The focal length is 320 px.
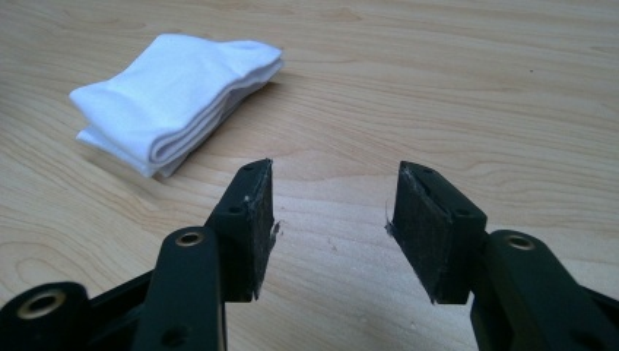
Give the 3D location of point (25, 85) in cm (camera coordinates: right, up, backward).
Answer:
(-25.3, 8.0, -28.2)

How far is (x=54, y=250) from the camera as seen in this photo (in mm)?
171

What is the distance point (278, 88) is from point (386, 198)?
4.73 inches

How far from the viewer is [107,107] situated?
0.620ft

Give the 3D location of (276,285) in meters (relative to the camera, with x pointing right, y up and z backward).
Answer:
(-0.015, -0.051, -0.145)

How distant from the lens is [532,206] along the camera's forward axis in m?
0.154

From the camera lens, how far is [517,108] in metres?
0.195

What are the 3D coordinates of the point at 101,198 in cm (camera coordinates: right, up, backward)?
(-12.5, -1.4, -19.0)

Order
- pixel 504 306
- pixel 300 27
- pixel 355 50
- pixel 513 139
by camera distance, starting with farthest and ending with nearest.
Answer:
pixel 300 27 > pixel 355 50 > pixel 513 139 > pixel 504 306

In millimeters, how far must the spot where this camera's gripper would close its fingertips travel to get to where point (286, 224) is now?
58

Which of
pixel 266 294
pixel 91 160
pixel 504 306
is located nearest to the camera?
pixel 504 306

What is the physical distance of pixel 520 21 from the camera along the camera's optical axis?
25.3 centimetres

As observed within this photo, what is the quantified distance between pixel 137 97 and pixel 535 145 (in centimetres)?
23.4

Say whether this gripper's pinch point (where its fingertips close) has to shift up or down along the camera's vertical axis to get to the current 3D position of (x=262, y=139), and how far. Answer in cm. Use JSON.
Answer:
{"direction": "up", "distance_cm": 2.9}

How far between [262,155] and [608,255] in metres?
0.175

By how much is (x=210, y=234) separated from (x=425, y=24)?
0.269 metres

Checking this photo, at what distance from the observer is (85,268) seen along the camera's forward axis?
16.2 cm

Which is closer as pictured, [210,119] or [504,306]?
[504,306]

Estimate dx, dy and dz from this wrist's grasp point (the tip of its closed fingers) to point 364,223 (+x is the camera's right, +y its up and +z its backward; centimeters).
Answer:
(1.9, -1.7, -4.7)

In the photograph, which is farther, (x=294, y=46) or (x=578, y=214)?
(x=294, y=46)

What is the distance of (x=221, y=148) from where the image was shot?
0.204m

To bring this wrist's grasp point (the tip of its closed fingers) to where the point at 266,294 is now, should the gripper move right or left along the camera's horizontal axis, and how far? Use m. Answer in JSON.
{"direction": "left", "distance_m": 0.028}

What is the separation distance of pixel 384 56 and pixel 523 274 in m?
0.219

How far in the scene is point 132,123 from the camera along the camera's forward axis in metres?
0.180

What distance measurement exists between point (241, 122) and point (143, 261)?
4.13 inches

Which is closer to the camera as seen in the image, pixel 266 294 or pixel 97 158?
pixel 266 294

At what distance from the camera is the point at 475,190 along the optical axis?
163mm
